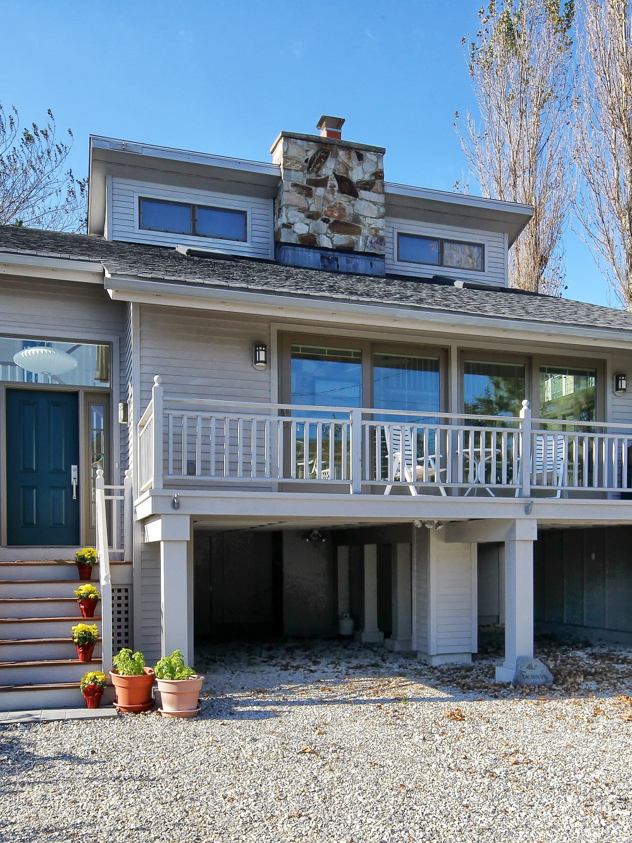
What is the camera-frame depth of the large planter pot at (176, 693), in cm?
689.5
